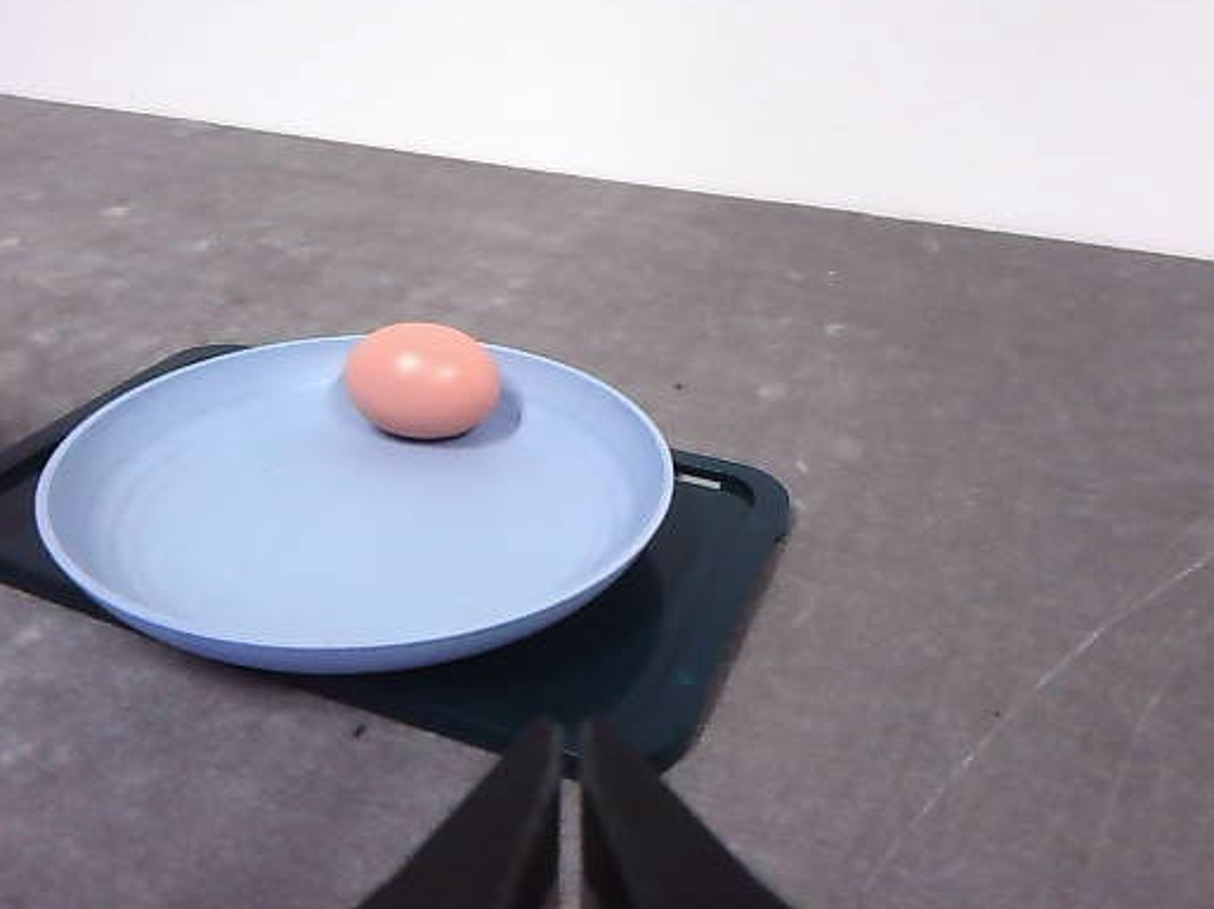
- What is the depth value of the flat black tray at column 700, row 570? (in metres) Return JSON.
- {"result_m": 0.352}
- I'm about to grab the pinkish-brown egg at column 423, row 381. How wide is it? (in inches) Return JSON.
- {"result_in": 2.3}
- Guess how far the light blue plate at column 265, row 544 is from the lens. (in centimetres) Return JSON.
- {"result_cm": 34.8}
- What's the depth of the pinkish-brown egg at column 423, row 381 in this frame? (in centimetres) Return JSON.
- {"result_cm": 38.4}
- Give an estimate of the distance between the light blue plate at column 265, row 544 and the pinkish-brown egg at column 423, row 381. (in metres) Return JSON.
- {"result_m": 0.082}
